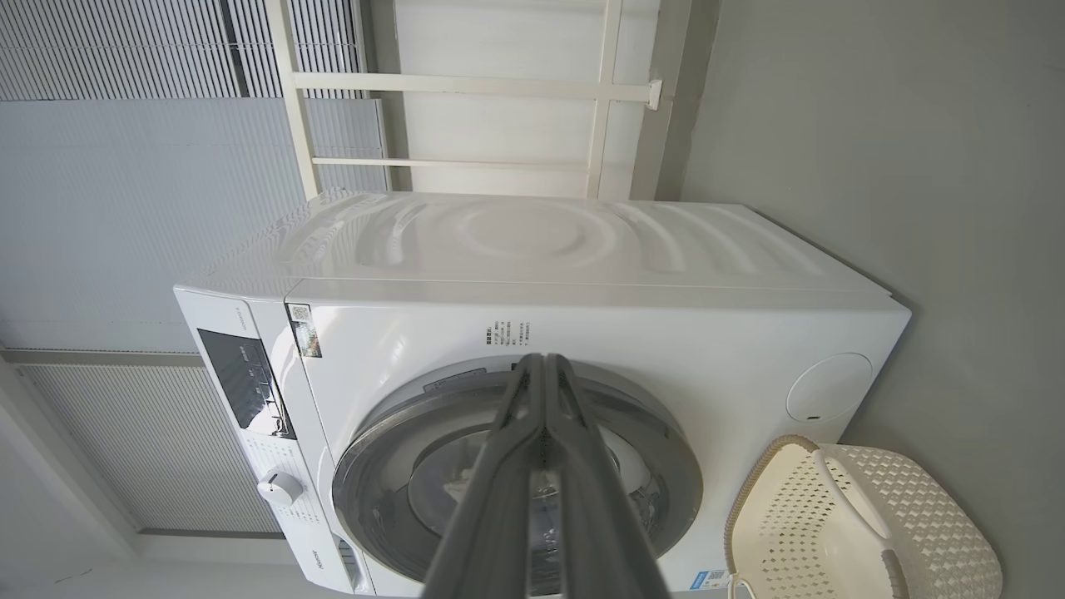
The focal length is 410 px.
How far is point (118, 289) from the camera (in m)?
1.296
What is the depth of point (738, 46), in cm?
82.7
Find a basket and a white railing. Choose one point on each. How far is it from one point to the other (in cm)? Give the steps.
Basket: at (819, 522), depth ≈ 54.1 cm
White railing: at (604, 90), depth ≈ 100.9 cm
Difference in the image plane ≈ 85.6 cm
Depth difference = 100.9 − 54.1 = 46.8 cm
Distance = √(difference in the image plane² + depth difference²) = √(85.6² + 46.8²) = 97.6 cm
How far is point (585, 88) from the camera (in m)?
1.003
